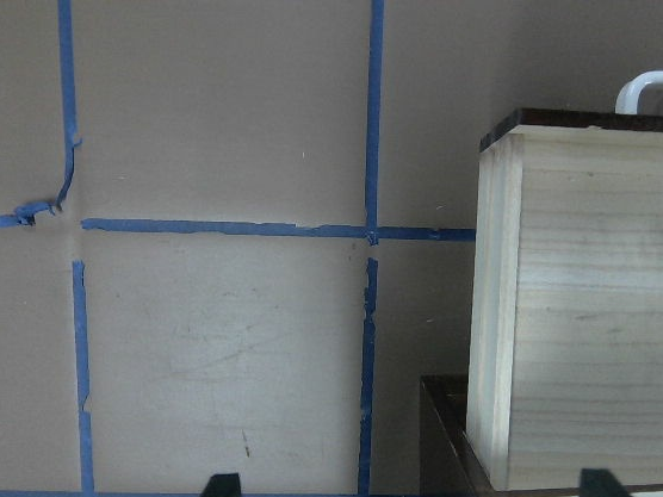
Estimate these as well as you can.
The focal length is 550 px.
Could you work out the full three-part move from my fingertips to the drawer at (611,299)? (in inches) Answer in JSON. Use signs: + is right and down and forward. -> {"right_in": 5.7, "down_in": -1.1, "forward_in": 8.0}
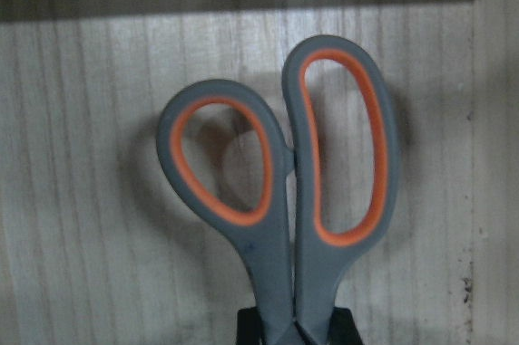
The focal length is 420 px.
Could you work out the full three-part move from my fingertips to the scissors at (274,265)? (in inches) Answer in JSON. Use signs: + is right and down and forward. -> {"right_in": -0.3, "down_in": -1.3, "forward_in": -0.7}
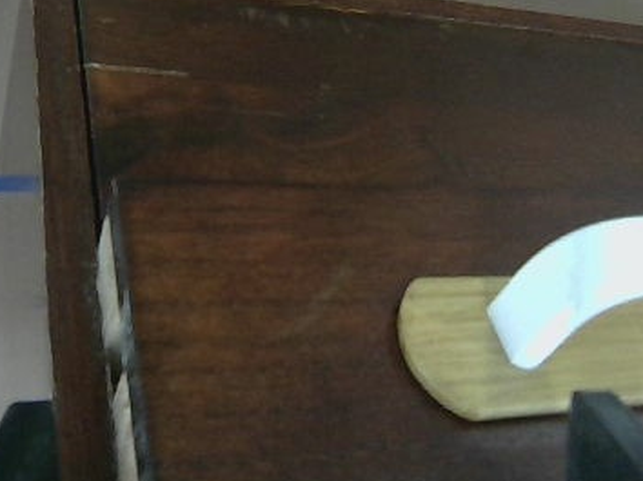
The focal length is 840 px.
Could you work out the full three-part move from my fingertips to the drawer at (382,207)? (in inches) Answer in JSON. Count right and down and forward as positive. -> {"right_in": 0.9, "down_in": -1.2, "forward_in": 1.9}
